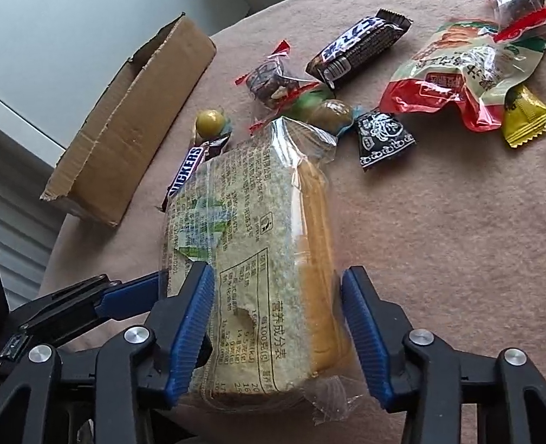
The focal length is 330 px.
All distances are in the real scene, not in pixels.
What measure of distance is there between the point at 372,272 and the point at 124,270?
20.3cm

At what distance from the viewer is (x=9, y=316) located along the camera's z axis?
144 mm

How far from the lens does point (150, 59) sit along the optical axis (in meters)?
0.293

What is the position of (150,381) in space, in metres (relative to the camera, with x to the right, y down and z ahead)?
(-0.028, 0.037, 0.067)

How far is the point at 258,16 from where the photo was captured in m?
0.349

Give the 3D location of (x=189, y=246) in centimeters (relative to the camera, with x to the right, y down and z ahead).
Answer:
(-3.7, 1.1, 14.4)

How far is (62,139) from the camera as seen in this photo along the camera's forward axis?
0.459 m

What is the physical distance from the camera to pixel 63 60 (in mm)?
440

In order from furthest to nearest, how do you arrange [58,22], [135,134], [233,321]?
[58,22], [135,134], [233,321]

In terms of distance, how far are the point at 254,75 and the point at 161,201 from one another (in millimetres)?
126

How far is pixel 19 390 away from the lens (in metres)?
0.053

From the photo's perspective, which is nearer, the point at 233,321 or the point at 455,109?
the point at 233,321

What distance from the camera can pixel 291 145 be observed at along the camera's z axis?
0.128 m

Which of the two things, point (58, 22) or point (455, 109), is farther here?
point (58, 22)

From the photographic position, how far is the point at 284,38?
0.281 meters

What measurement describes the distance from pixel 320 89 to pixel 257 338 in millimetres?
161

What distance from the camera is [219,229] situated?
0.132 meters

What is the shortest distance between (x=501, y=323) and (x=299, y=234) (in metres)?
0.078

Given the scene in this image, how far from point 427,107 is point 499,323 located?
9.9 centimetres

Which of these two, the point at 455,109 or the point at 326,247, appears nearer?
the point at 326,247

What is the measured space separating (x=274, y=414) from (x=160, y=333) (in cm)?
7.9

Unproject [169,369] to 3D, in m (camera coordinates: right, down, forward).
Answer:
(-0.024, 0.036, 0.072)

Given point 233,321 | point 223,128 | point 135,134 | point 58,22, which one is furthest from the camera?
point 58,22
